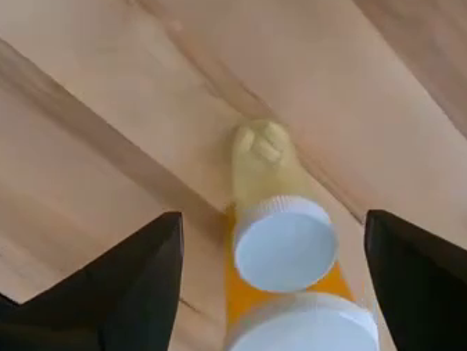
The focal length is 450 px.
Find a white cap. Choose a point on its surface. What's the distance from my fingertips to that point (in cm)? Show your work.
Where the fingertips would meet: pixel (280, 227), depth: about 10.9 cm
White cap: pixel (304, 343), depth: about 11.6 cm
Forward = object depth - fingertip depth = 11.6 - 10.9 = 0.7 cm
Right of the fingertips: about 0.7 cm
Down from the fingertips: about 3.2 cm
Straight-line distance = sqrt(forward^2 + right^2 + down^2) = sqrt(0.7^2 + 0.7^2 + 3.2^2) = 3.3 cm
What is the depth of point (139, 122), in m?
0.160
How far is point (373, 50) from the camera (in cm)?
15.1
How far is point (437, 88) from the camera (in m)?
0.158
